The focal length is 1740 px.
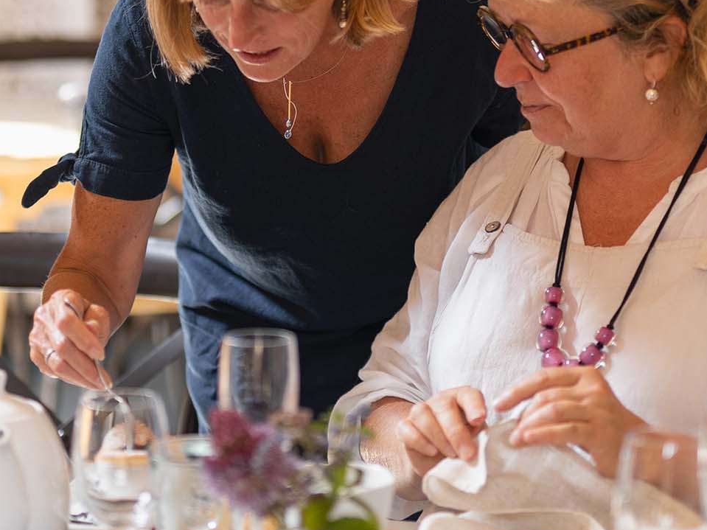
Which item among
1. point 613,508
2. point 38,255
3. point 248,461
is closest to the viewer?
point 248,461

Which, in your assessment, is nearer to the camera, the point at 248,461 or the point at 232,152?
the point at 248,461

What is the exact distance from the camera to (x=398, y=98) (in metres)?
1.64

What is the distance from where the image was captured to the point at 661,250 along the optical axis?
1394 millimetres

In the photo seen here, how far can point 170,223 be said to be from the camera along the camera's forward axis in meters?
3.96

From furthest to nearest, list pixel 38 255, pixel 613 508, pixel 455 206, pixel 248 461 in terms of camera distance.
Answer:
pixel 38 255 → pixel 455 206 → pixel 613 508 → pixel 248 461

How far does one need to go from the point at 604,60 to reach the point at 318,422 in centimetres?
38

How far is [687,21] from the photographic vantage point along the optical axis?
1425 mm

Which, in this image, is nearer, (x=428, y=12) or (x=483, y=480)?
(x=483, y=480)

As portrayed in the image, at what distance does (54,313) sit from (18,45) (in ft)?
8.58

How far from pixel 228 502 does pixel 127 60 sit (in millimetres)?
691

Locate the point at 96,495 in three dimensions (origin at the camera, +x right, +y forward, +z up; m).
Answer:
(-0.16, 1.11, -0.15)

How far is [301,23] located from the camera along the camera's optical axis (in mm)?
1496

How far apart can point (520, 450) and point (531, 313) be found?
0.16 metres

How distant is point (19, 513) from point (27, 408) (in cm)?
8

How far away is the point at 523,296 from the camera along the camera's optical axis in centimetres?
144

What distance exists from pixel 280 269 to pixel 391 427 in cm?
32

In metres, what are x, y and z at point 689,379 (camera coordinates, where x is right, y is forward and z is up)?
(0.26, 1.34, -0.09)

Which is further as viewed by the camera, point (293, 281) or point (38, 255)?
point (38, 255)

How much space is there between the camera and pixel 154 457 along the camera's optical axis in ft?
3.66

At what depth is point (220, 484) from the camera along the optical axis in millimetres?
1000

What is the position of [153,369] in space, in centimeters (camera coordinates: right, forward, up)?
(-23, 197, -12)

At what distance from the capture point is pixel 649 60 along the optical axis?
4.70 ft
